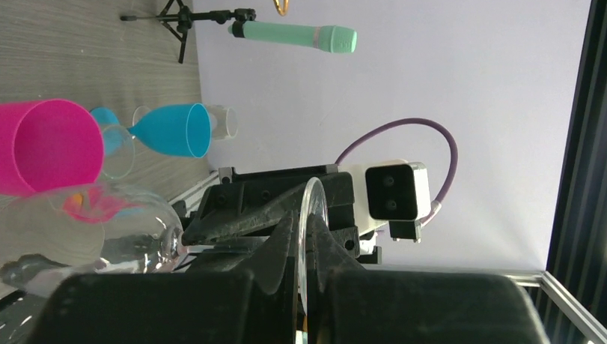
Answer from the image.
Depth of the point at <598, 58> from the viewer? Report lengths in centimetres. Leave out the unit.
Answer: 205.0
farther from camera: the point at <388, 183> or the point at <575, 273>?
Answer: point at <575, 273>
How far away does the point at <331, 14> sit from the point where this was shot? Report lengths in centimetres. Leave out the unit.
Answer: 79.4
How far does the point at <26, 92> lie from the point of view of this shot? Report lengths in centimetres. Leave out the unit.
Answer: 39.8
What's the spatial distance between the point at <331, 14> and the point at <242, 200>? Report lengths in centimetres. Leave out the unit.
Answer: 71.4
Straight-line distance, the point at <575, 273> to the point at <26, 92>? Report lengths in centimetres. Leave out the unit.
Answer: 316.3
